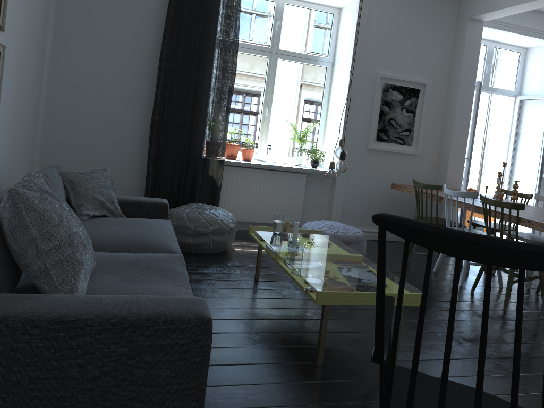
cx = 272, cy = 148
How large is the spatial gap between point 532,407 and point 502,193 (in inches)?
108

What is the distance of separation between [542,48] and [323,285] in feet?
16.8

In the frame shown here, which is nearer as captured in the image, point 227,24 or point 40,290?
point 40,290

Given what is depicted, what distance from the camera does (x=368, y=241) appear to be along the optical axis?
5477 mm

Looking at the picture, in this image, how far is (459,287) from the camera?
4.03 metres

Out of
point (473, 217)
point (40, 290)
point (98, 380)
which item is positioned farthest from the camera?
point (473, 217)

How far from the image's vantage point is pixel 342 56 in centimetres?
559

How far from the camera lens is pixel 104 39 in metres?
4.61

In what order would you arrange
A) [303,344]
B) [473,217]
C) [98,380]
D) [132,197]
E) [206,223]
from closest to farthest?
[98,380] < [303,344] < [132,197] < [206,223] < [473,217]

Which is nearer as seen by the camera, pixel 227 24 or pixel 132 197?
pixel 132 197

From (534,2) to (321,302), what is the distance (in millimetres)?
4038

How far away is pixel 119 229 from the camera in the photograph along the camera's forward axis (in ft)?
9.87

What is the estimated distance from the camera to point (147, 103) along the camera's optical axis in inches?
187

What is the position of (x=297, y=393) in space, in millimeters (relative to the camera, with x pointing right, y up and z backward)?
(113, -1082, -2060)

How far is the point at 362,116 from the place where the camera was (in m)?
5.45

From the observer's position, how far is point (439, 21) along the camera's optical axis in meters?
5.65

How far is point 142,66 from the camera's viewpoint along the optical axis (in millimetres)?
4725

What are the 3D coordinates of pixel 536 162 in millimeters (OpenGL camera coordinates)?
(8198, -453, -14510)

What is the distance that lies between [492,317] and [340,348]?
1.47 meters

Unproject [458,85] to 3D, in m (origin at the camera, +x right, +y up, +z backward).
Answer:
(2.22, 0.74, -5.58)

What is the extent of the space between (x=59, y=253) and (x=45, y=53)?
121 inches

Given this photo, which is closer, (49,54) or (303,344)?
(303,344)

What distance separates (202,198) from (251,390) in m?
2.95
